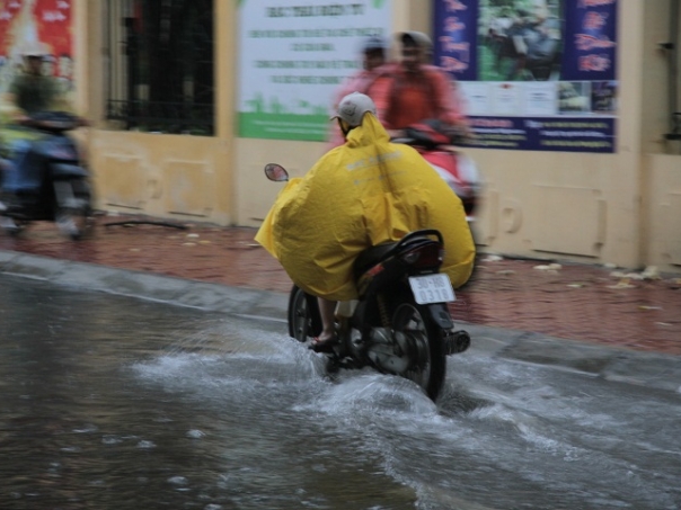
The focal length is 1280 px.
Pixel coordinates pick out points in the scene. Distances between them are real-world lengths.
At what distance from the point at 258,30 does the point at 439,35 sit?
2.52 metres

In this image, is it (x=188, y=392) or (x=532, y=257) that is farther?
(x=532, y=257)

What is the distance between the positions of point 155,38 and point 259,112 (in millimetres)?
2327

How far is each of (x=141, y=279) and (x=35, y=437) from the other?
193 inches

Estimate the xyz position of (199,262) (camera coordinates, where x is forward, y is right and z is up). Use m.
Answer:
(11.47, -1.27, -0.07)

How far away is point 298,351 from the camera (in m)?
7.46

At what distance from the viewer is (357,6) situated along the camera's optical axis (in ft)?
42.5

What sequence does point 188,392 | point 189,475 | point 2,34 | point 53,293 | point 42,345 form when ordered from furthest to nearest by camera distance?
point 2,34, point 53,293, point 42,345, point 188,392, point 189,475

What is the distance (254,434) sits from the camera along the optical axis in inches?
227

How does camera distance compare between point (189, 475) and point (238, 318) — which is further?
point (238, 318)

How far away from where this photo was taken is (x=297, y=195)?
644 cm

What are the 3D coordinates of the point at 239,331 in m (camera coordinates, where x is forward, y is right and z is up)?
(8.47, -0.67, -0.51)

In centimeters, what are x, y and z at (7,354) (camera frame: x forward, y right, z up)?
(747, -195, -58)

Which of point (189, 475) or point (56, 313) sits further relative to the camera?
point (56, 313)

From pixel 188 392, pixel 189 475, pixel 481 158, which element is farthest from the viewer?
pixel 481 158

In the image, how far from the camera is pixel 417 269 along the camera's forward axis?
247 inches

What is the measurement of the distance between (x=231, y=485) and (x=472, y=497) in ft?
3.05

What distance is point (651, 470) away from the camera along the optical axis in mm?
5333

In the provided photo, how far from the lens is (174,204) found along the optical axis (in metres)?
14.8

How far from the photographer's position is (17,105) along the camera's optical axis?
1230cm

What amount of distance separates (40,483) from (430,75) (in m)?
4.95

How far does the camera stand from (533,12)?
11.5 metres

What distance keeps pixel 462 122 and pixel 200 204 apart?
6.16 metres
